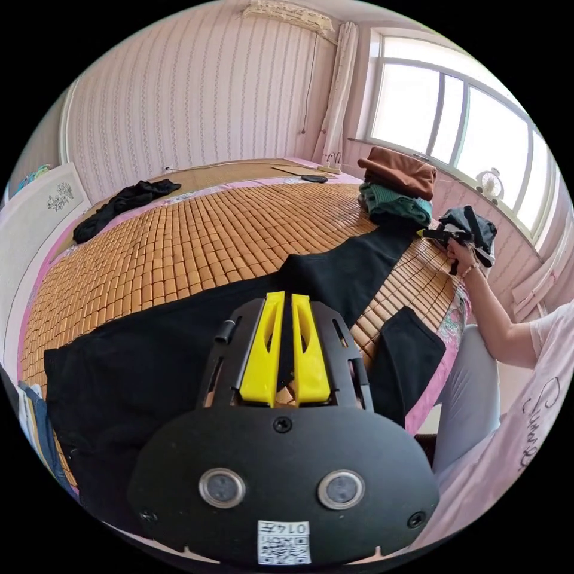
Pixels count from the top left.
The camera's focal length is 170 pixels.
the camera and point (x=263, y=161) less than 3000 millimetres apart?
Yes.
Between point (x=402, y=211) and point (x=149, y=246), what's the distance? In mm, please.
It comes to 991 millimetres.
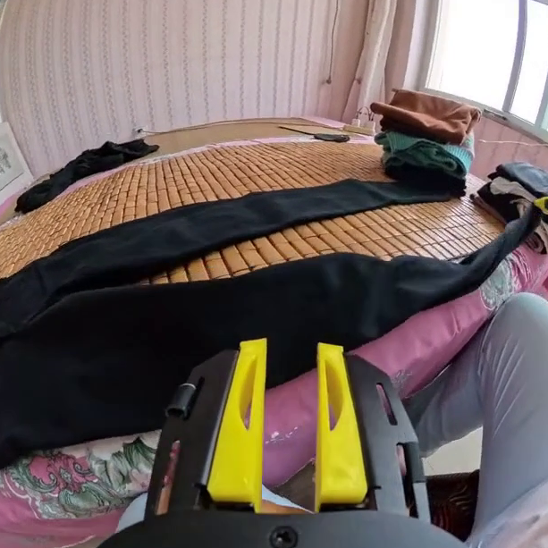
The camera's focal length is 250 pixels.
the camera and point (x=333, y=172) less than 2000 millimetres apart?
Yes.
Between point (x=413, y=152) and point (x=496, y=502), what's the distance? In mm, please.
It comes to 1004 millimetres.
